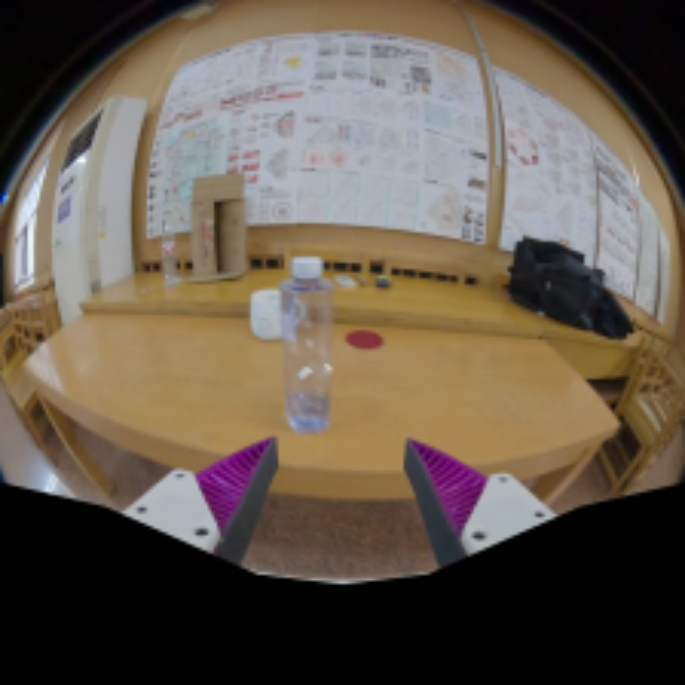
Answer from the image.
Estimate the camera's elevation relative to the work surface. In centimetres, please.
28.7 cm
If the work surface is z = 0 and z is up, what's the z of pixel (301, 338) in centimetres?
14.6 cm
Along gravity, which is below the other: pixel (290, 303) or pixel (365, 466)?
pixel (365, 466)
